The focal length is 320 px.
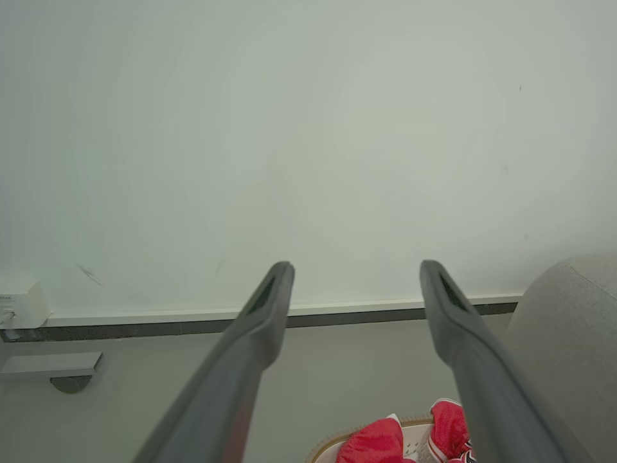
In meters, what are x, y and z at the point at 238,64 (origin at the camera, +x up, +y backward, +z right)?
(0.282, -0.555, -0.116)

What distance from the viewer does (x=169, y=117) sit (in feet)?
1.920

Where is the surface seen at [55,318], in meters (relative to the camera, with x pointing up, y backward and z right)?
(-0.191, -0.728, -0.550)

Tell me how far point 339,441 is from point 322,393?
0.759 feet

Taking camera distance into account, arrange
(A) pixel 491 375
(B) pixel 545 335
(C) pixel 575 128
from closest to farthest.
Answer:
(A) pixel 491 375, (B) pixel 545 335, (C) pixel 575 128

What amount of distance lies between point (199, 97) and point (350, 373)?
62.6 centimetres

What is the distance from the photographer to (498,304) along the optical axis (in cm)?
82.7

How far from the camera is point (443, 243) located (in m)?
0.736

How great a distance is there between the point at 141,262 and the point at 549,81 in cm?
93.1

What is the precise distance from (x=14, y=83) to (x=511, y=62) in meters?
0.872

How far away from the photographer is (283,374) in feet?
2.230

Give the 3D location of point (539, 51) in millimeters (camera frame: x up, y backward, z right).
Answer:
(356, -559, 451)

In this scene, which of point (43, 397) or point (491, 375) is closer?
point (491, 375)

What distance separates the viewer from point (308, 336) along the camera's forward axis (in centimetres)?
77.9

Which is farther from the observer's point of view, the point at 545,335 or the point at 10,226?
the point at 10,226

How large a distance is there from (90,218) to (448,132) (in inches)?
28.78

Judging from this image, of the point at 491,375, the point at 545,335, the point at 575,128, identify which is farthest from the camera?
the point at 575,128

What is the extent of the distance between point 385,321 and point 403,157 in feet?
1.430

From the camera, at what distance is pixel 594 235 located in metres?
0.759

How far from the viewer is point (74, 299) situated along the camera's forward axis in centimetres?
72.8

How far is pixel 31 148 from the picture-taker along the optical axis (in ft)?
1.943

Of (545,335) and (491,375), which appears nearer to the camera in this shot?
(491,375)

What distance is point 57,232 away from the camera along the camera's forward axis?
659 millimetres
